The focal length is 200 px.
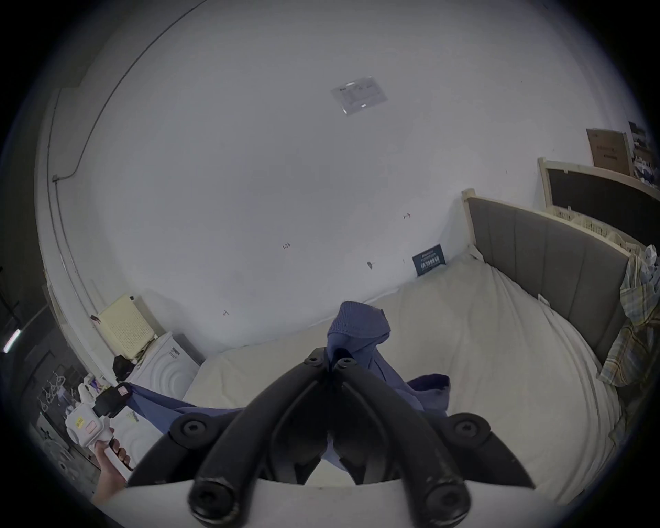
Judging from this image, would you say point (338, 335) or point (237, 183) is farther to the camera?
point (237, 183)

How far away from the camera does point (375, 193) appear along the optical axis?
86.3cm

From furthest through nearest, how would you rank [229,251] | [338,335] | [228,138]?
[229,251] → [228,138] → [338,335]

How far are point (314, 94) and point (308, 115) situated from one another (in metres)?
0.118

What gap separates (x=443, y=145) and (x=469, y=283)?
0.675 metres

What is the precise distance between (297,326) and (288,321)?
6.5 cm

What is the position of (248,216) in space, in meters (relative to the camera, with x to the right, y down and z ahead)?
(-0.418, -0.248, 0.927)

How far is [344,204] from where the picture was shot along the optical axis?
890 millimetres

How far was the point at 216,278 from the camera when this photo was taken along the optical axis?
1077 mm

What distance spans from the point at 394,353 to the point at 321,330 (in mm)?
440

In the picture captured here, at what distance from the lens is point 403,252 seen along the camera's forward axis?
964 mm

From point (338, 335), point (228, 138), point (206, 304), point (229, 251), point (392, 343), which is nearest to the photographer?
point (338, 335)

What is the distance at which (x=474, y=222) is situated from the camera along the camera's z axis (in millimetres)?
769

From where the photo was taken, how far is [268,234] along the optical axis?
3.150 feet

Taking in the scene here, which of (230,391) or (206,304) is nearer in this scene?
(230,391)

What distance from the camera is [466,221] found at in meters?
0.855

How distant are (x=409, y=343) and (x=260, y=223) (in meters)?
0.869

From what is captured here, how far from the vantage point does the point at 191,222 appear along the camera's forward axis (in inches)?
37.22

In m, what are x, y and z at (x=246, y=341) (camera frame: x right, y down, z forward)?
(-0.602, 0.553, 1.258)

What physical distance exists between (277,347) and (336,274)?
0.531m

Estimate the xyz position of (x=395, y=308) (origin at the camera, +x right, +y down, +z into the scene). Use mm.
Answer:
(306, 206, 865)

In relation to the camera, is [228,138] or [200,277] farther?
[200,277]

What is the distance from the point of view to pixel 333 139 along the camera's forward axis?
77.5cm
